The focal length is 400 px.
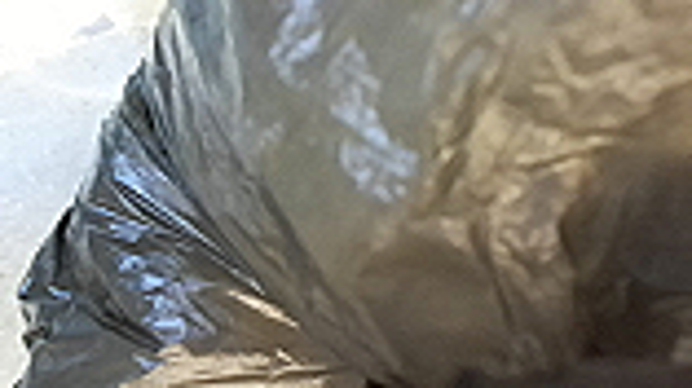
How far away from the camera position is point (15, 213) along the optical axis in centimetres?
48.6

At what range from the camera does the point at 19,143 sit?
50.9 centimetres

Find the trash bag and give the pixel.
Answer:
(301, 191)

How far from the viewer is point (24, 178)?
499 mm

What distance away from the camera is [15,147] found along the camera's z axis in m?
0.51

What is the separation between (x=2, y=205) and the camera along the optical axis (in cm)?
48.6
